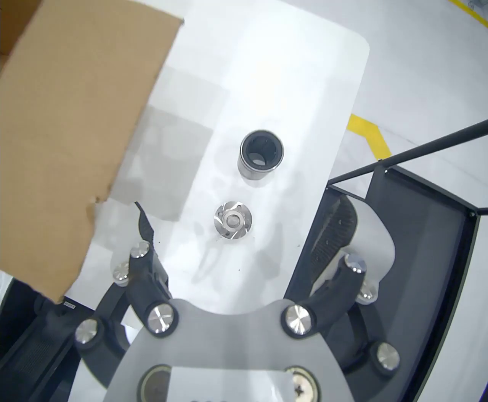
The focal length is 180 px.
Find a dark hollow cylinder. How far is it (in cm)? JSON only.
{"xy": [260, 151], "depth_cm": 25.4}
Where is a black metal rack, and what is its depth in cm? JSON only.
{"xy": [420, 248], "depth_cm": 49.1}
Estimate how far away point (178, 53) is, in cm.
28.7
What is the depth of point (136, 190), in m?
0.274
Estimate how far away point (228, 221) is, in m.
0.273
